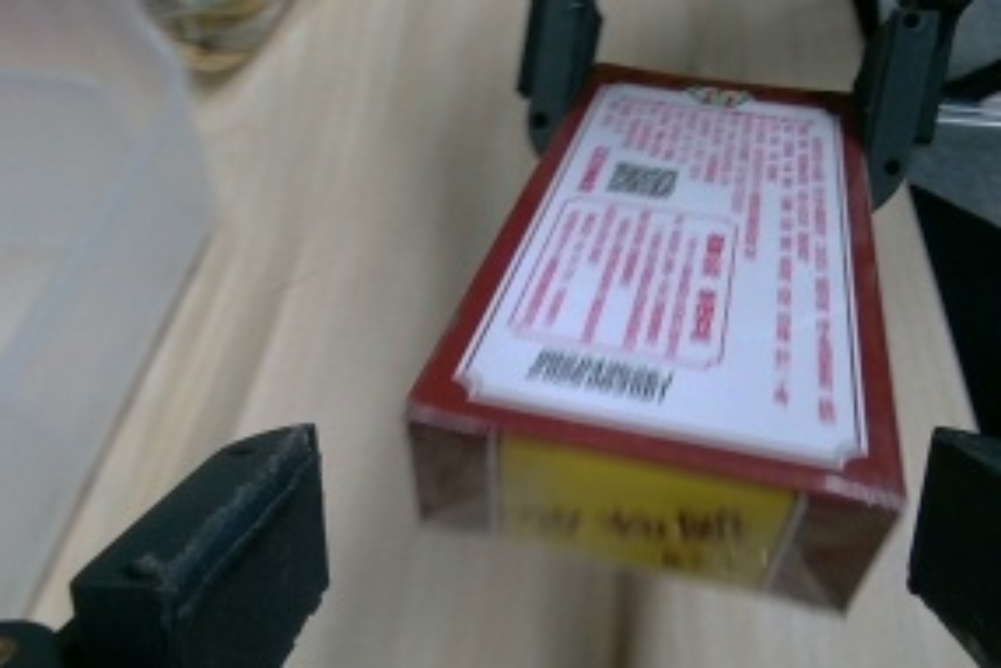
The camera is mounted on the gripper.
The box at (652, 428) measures 62 mm across.
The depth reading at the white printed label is 111 mm.
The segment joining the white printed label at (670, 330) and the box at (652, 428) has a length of 20 mm.
